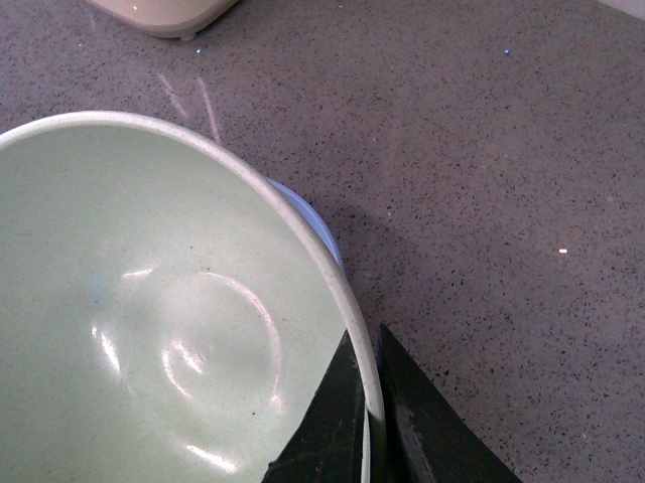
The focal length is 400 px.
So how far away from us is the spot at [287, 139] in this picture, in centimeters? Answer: That's 29.8 cm.
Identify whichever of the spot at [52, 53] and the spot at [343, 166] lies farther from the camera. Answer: The spot at [52, 53] is further away.
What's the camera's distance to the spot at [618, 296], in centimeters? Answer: It's roughly 25.2 cm from the lens.
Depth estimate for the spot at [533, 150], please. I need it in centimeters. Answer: Around 29.1 cm.
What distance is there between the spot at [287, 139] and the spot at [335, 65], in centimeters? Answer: They're about 8.0 cm apart.
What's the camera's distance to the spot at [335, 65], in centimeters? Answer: The depth is 32.3 cm.
